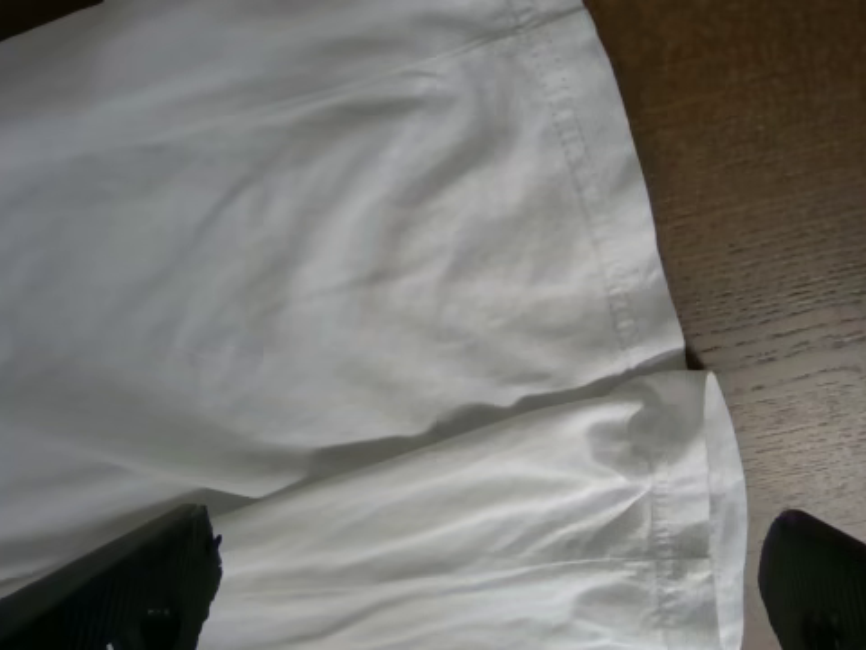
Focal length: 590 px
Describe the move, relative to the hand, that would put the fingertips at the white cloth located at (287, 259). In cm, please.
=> 7.0 left / 0.8 up / 11.9 forward
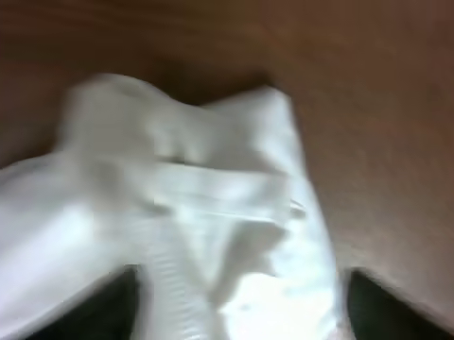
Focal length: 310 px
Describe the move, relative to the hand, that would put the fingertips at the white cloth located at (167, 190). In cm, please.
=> 3.4 left / 0.4 up / 5.2 forward
